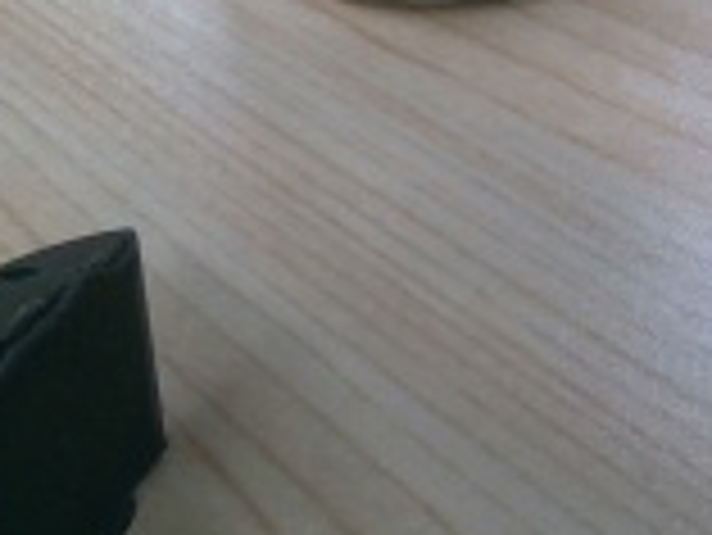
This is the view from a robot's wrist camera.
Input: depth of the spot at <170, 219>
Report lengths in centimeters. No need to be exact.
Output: 11 cm.
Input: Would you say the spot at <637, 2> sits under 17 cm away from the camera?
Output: Yep.
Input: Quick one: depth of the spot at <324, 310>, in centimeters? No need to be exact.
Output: 11 cm.
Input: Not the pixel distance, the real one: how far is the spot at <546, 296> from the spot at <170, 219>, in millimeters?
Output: 42 mm.
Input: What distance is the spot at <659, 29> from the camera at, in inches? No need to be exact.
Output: 4 in.
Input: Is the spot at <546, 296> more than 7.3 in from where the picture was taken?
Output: Nope.
